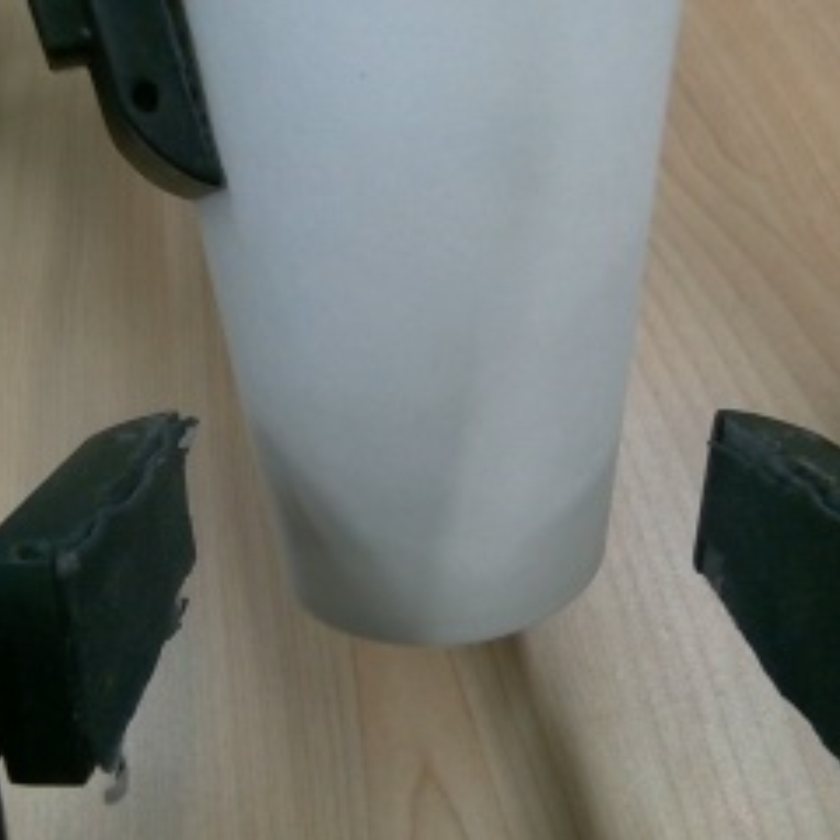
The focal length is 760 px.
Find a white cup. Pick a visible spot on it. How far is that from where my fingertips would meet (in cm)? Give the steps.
Where the fingertips would meet: pixel (443, 463), depth ~ 11.2 cm
White cup: pixel (439, 127), depth ~ 8.4 cm
Ahead = object depth - fingertip depth = 8.4 - 11.2 = -2.8 cm
Right of the fingertips ~ -0.3 cm
Down from the fingertips ~ -3.9 cm
Straight-line distance = sqrt(ahead**2 + right**2 + down**2) = sqrt((-2.8)**2 + (-0.3)**2 + (-3.9)**2) = 4.8 cm
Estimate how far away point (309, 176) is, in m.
0.089
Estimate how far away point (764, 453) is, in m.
0.085
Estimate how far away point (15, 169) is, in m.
0.269
